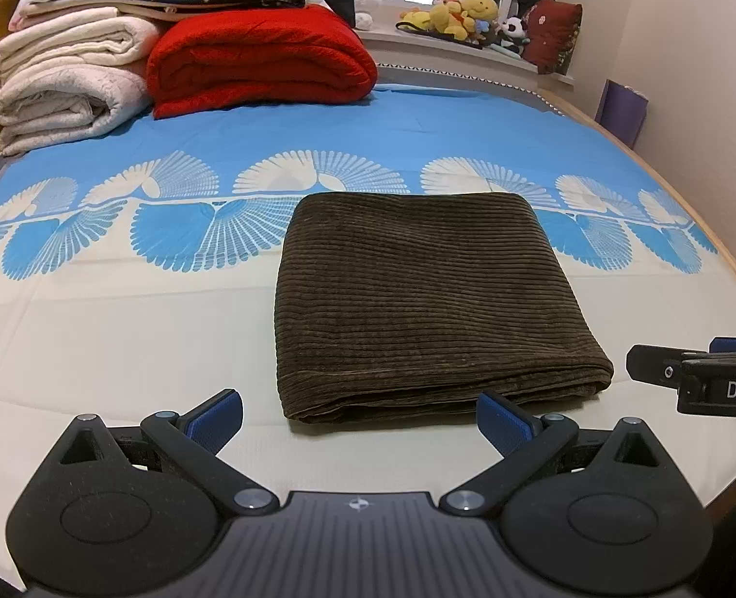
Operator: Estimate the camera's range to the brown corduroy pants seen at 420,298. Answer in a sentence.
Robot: The brown corduroy pants seen at 420,298 are at a depth of 15.3cm.
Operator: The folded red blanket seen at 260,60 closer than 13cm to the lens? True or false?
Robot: False
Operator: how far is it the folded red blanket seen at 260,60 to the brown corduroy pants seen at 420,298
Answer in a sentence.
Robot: Measured point to point, the folded red blanket seen at 260,60 and the brown corduroy pants seen at 420,298 are 29.7cm apart.
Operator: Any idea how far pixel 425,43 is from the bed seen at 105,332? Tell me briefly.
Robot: Straight-line distance, pixel 425,43 to the bed seen at 105,332: 60.2cm.
